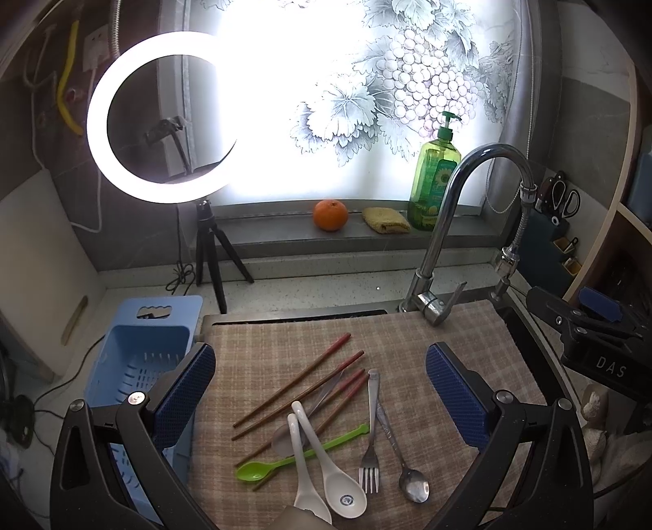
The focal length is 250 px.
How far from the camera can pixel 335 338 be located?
14.82 inches

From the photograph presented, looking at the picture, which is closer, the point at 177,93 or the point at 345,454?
the point at 345,454

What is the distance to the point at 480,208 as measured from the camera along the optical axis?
0.62 meters

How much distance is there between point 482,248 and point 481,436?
661 mm

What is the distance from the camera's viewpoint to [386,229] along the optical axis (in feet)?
1.72

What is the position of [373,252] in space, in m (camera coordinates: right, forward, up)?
(0.115, 0.542, 0.043)

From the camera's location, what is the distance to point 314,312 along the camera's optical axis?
0.47 metres

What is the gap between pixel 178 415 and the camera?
6.8 centimetres

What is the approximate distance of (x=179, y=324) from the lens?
1.050 feet

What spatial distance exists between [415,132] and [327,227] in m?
0.30

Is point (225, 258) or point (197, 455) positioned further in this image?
point (225, 258)

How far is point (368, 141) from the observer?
476mm

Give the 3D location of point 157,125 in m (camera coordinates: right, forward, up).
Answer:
(-0.273, 0.295, 0.243)

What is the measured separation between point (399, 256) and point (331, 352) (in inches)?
11.58

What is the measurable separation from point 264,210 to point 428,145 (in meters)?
0.39

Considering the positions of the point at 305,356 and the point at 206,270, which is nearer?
the point at 305,356

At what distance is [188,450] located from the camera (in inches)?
9.02

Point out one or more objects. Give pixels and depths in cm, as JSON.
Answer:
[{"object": "green plastic spoon", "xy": [285, 461], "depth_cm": 22.8}, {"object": "metal fork", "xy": [372, 440], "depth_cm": 25.3}, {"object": "light blue slotted basket", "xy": [134, 367], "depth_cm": 32.8}, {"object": "green soap bottle", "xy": [434, 179], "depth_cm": 46.5}, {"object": "tripod", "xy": [205, 234], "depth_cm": 38.9}, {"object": "chrome faucet", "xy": [445, 221], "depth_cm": 33.1}]
